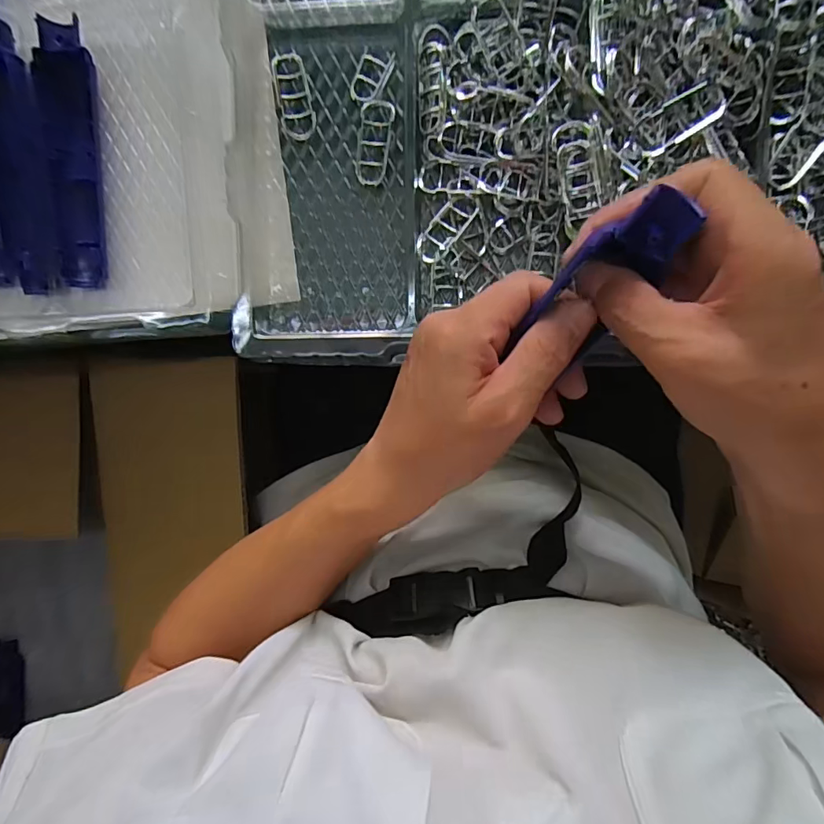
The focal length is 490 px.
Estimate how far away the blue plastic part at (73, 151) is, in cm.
33.3
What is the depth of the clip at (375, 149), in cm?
32.3
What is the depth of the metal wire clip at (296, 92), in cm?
32.4
